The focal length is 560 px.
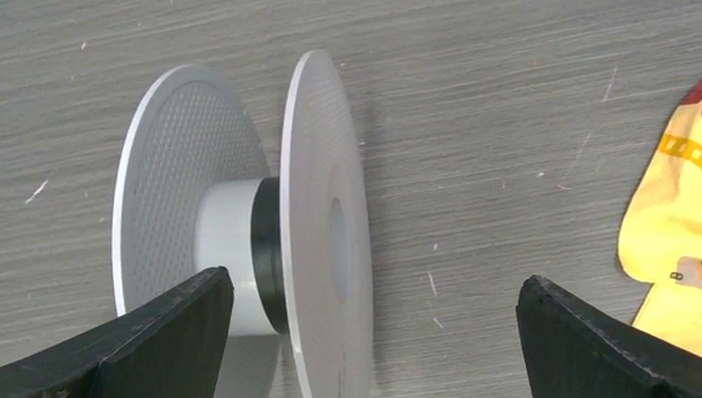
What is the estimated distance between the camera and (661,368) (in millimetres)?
80

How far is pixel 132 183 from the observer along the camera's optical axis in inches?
8.57

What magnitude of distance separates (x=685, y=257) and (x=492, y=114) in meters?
0.16

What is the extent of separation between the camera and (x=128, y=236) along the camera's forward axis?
0.693 feet

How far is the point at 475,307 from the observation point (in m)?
0.37

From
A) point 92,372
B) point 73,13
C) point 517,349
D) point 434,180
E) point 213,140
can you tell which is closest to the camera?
point 92,372

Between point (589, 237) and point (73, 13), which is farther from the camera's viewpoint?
point (73, 13)

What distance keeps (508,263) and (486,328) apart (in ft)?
0.15

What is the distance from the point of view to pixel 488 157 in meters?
0.39

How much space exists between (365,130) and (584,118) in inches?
6.05

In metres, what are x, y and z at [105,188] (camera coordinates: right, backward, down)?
(-0.186, -0.437, -0.008)

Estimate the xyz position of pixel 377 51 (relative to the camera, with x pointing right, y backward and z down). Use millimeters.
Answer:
(21, -421, -110)

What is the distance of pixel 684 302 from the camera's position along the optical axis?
1.114 feet

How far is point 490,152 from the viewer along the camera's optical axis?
0.39 meters

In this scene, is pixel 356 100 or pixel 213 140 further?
pixel 356 100

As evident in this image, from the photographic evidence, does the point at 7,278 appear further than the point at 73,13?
No

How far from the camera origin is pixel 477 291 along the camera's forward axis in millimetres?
369

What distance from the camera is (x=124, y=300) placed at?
20.4 centimetres

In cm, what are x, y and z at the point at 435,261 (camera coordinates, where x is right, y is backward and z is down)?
(5.8, -37.9, 4.2)

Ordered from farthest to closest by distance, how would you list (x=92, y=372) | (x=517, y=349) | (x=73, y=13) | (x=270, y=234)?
(x=73, y=13), (x=517, y=349), (x=270, y=234), (x=92, y=372)

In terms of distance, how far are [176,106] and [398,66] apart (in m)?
0.21

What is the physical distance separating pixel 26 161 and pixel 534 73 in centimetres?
39.5

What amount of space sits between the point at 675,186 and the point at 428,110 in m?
0.17
